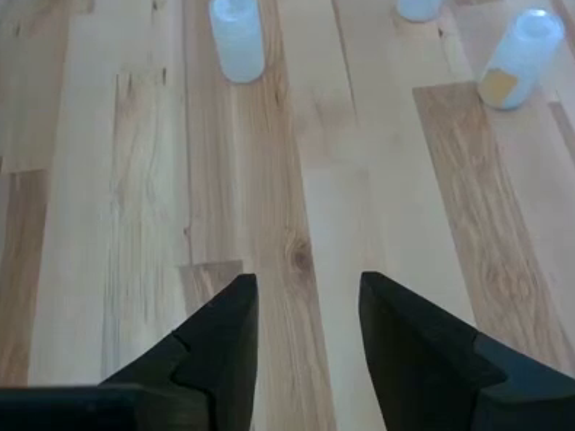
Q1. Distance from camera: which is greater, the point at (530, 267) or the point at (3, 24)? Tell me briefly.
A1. The point at (3, 24) lies farther out.

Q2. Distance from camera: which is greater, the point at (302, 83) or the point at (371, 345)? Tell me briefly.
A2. The point at (302, 83) lies farther out.

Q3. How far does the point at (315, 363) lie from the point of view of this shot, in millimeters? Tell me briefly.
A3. Depth: 269 millimeters.

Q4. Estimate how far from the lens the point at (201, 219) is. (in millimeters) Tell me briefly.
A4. Looks like 308 millimeters.

